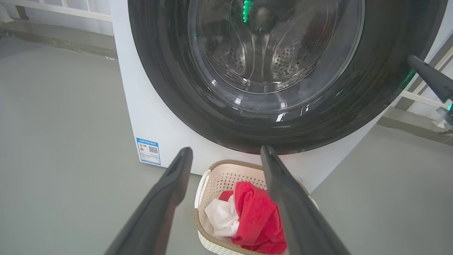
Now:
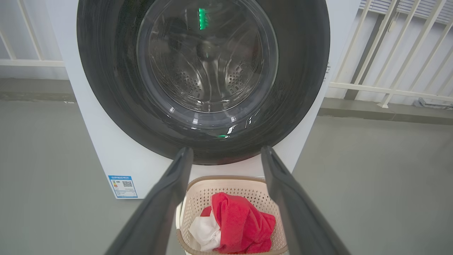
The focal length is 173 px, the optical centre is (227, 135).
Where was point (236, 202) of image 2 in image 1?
[262, 197]
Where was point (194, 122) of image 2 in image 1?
[237, 101]
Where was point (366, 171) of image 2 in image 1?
[402, 193]
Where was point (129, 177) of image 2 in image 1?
[156, 144]
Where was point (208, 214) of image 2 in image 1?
[226, 199]
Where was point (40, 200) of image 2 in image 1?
[72, 148]
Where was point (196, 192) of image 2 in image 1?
[218, 174]
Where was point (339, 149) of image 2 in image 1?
[377, 163]
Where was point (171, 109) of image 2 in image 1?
[213, 81]
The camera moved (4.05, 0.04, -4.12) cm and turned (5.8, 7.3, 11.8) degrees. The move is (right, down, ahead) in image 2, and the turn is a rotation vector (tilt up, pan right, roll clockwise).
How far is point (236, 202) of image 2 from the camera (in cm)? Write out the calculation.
Same point in image 1: (262, 197)
Lens distortion: small
With the camera's turn undone = (262, 197) rotated by (-5.8, -7.3, -11.8) degrees = (254, 209)
Shift in x = 254 - 236 = 18 px
Pixels from centre = 254 - 227 = 27 px
Depth = (focal length * move right - pixels from centre * move ahead) / shift = (173 * 4.05 - 27 * (-4.12)) / 18 = (700.65 - (-111.24)) / 18 = 811.89 / 18 = 45.1 cm
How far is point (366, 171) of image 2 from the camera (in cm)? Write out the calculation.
Same point in image 1: (402, 193)
Lens distortion: too large to triangulate
Estimated depth ≈ 97.5 cm
